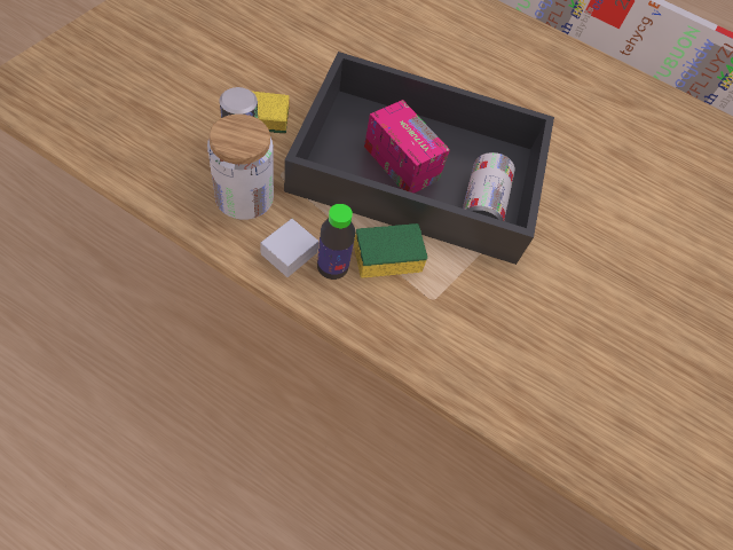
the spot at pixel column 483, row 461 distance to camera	55.0 inches
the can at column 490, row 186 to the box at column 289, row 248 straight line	12.6 inches
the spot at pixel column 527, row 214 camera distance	35.1 inches
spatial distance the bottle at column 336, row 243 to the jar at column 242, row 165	6.5 inches
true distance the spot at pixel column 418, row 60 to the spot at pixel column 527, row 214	16.8 inches
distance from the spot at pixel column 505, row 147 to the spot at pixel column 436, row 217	10.0 inches
